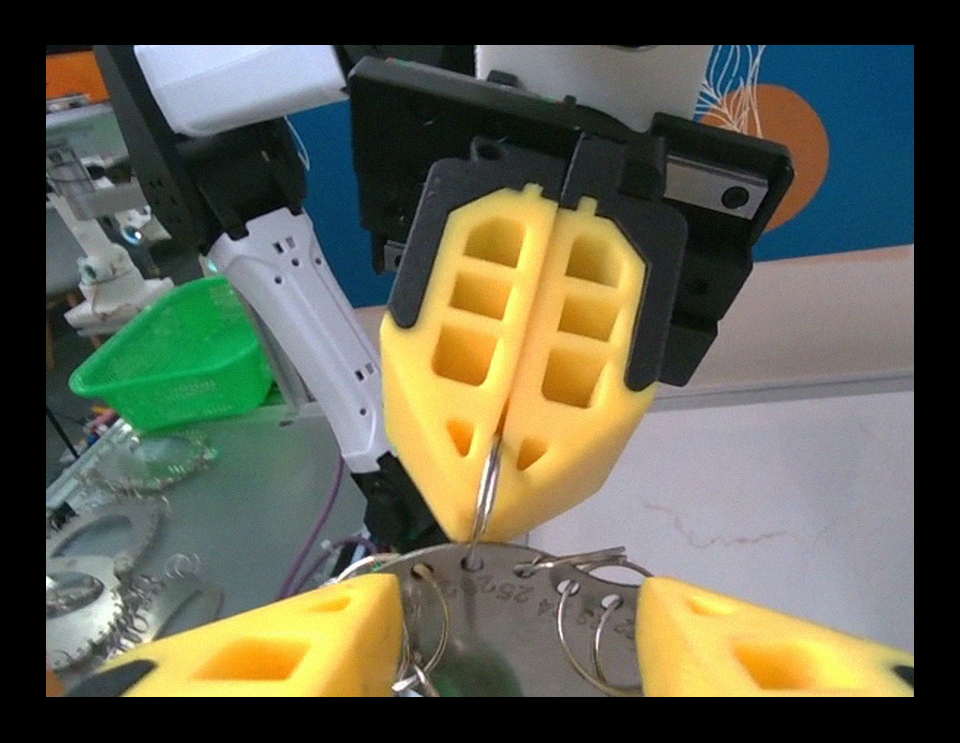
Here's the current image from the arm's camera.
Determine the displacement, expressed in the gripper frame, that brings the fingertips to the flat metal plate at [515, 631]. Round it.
left by 0cm, down by 1cm, forward by 0cm
